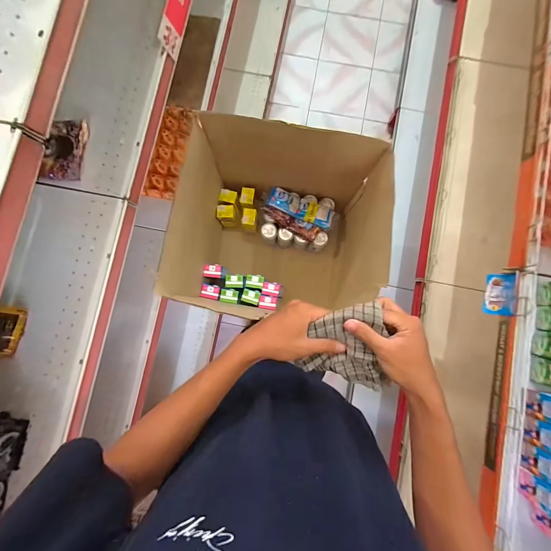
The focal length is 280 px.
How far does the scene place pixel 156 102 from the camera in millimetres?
600

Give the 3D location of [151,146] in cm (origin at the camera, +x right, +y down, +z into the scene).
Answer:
(-26.5, -27.6, 59.8)

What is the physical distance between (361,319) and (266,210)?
1.858 feet

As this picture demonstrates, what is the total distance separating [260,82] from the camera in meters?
1.33

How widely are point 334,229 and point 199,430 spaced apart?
0.77 m

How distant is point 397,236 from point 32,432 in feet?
4.62

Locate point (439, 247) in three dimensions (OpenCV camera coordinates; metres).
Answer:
(0.576, -0.098, 0.980)

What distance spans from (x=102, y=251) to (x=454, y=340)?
1069mm

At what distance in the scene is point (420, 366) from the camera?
0.34 m

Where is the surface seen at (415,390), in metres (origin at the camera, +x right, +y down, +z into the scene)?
(0.170, 0.140, 0.338)

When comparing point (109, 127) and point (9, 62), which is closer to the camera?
point (9, 62)

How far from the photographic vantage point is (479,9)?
102.0 centimetres

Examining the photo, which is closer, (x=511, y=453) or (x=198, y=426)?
(x=198, y=426)

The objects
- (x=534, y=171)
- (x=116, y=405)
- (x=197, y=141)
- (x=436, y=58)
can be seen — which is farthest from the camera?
(x=436, y=58)

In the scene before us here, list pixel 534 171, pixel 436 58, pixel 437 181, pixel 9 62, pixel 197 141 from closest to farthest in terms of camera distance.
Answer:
pixel 9 62 → pixel 197 141 → pixel 534 171 → pixel 437 181 → pixel 436 58

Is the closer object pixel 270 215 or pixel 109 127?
pixel 109 127

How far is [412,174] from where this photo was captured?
130.4cm

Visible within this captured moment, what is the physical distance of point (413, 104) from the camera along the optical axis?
1411 mm

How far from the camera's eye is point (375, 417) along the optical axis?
3.908ft

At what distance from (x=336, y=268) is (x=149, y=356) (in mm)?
655

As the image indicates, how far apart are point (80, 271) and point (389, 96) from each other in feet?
5.36

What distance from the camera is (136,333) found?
789mm

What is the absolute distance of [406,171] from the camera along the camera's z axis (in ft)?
4.34
